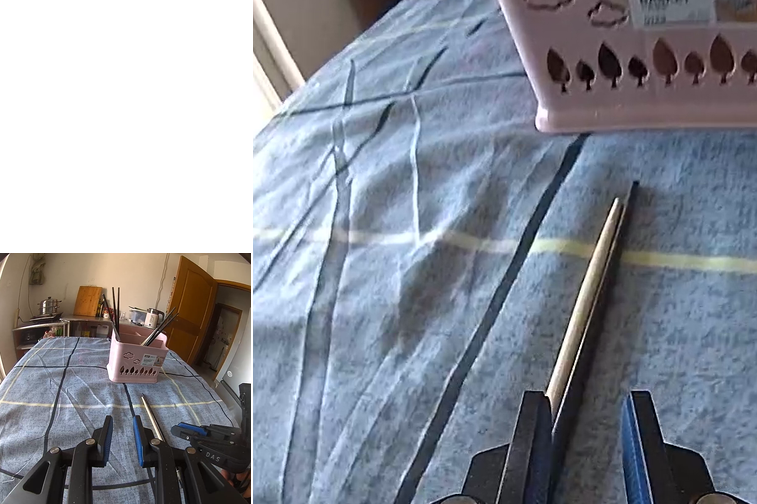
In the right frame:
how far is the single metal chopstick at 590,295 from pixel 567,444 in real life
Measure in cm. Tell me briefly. The distance of pixel 567,444 from the single metal chopstick at 590,295 is about 5.8 centimetres.
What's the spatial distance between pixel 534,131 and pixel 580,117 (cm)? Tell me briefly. Going straight from pixel 534,131 to pixel 580,117 covers 3.0 centimetres.
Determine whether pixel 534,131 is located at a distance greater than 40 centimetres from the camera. no
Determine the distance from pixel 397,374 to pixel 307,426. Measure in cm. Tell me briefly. The real-world distance between pixel 397,374 and pixel 307,426 is approximately 4.6 centimetres.
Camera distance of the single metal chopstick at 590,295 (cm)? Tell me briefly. The single metal chopstick at 590,295 appears at a camera distance of 18.8 centimetres.
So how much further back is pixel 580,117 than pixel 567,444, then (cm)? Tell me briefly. In this image, pixel 580,117 is behind pixel 567,444 by roughly 11.8 centimetres.
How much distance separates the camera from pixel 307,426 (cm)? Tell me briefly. Pixel 307,426 has a depth from the camera of 19.4 centimetres.
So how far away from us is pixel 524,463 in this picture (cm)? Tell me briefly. The estimated depth of pixel 524,463 from the camera is 9.1 centimetres.
